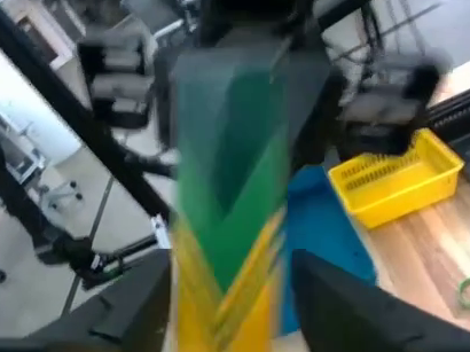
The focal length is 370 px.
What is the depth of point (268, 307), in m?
0.097
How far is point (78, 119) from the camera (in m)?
0.583
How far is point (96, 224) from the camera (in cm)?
303.8
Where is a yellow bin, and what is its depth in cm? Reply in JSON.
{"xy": [408, 190], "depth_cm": 50.3}
